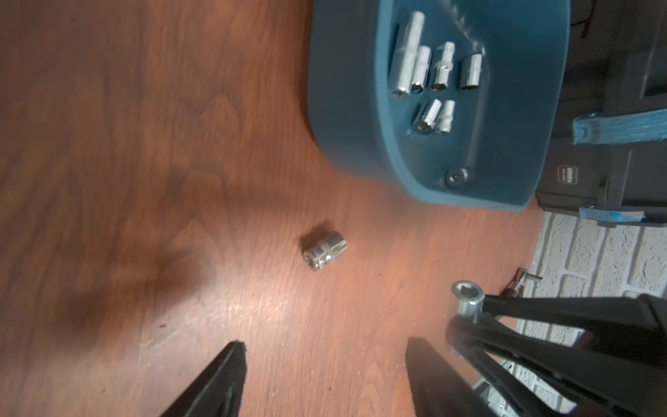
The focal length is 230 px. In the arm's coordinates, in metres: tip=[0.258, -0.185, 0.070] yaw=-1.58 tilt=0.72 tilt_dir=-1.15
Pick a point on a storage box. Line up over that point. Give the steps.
Storage box: at (346, 108)
Spot straight below the gripper: (269, 286)
Gap right in the image ≈ 0.016 m
Gap up in the image ≈ 0.088 m
Image right, in the arm's axes = (cos(yaw), sin(yaw)) = (cos(-1.58), sin(-1.58)) = (-0.009, -1.000)
Image up, in the arm's axes = (-sin(yaw), cos(yaw)) = (1.000, -0.009)
Move = gap right × image right + gap up × image up = 0.016 × (-0.009, -1.000) + 0.088 × (1.000, -0.009) = (0.088, -0.017) m
New position = tip + move = (0.258, -0.185) + (0.088, -0.017) = (0.346, -0.202) m
Length of the move = √(0.088² + (-0.017)²) = 0.090 m
Lined up already (within 0.02 m)? 0.090 ≥ 0.02, so no
